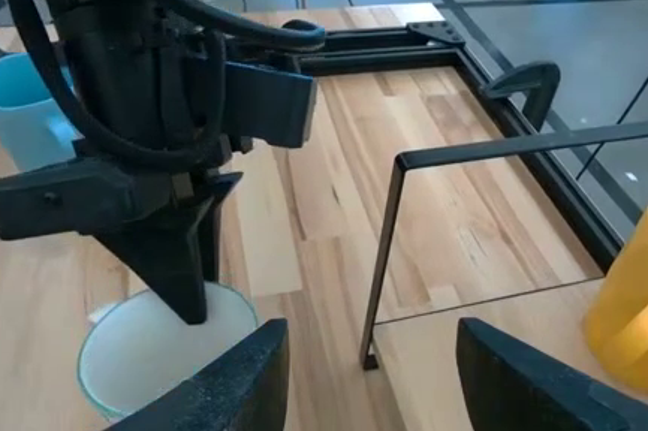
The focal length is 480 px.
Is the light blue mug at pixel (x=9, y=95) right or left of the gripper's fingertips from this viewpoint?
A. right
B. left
B.
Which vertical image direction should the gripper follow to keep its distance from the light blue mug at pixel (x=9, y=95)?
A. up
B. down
B.
